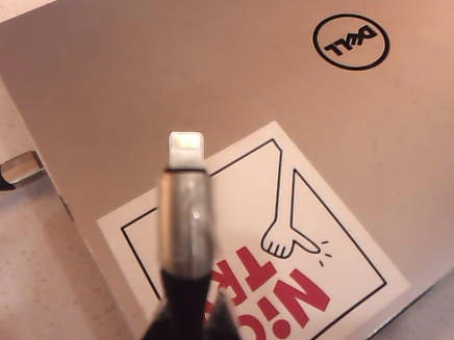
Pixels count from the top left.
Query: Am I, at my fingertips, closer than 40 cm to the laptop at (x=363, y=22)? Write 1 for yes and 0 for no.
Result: 1
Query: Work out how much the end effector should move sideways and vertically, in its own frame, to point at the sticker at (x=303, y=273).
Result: right: 3.2 cm; down: 6.2 cm
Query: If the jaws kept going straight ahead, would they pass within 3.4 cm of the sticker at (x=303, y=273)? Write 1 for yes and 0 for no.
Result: 0
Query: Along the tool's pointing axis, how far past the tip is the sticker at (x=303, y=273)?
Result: 6.8 cm
